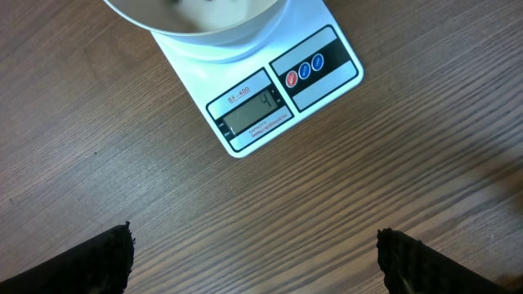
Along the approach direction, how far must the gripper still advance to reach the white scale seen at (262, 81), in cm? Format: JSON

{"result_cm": 18}

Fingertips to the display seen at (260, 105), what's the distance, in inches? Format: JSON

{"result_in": 7}

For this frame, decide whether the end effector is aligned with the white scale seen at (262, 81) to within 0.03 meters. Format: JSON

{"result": true}

